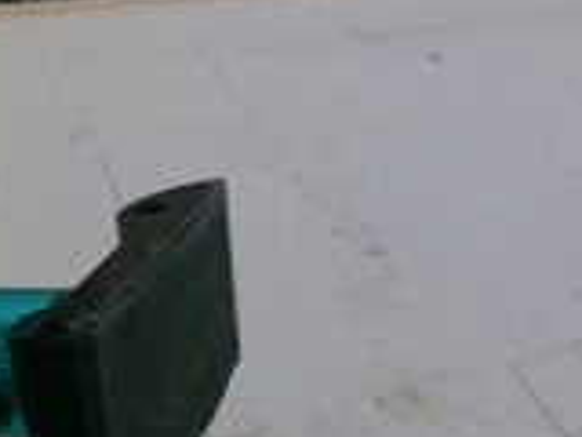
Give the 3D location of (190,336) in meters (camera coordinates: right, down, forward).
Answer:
(-0.010, 0.013, 0.091)

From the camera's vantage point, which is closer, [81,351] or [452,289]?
[81,351]

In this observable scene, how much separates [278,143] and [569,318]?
0.120 metres

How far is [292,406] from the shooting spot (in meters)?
0.181

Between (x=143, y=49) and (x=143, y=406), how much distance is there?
0.930 ft

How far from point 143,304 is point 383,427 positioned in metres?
0.108

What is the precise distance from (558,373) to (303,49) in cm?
20.2

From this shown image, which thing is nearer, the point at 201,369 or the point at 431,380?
the point at 201,369

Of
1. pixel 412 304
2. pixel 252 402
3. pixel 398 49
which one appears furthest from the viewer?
pixel 398 49

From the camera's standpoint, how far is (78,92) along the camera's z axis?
12.18 inches

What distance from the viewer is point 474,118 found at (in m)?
0.291

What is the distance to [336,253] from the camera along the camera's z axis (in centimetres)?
22.6

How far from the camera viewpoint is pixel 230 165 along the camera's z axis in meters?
0.265

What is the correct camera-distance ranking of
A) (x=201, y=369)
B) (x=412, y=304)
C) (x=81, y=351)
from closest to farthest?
(x=81, y=351), (x=201, y=369), (x=412, y=304)

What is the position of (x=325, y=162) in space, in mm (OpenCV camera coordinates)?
(13, -19, 267)

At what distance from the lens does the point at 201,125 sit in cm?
28.8

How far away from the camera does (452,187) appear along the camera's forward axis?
25.3cm

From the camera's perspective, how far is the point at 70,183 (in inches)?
10.15

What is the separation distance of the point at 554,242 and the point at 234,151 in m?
0.111

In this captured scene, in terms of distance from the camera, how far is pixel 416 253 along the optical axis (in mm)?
225

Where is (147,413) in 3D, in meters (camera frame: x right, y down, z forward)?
(-0.013, 0.019, 0.080)

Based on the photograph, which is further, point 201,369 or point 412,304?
point 412,304

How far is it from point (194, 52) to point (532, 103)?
5.58 inches
